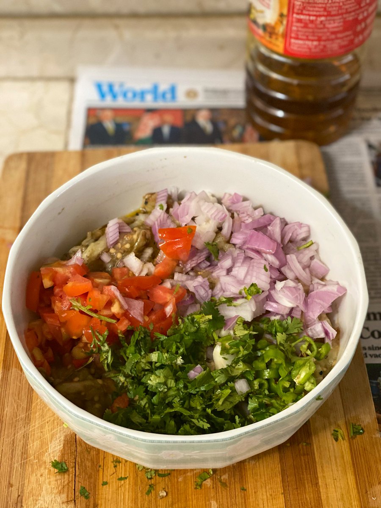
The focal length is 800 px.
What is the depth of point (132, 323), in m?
0.453
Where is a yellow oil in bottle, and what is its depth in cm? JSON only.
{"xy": [299, 94], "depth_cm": 59.9}
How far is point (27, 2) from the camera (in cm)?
69.8
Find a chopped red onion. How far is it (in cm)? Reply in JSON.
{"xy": [321, 300], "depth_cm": 46.5}
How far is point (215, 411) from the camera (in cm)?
44.1
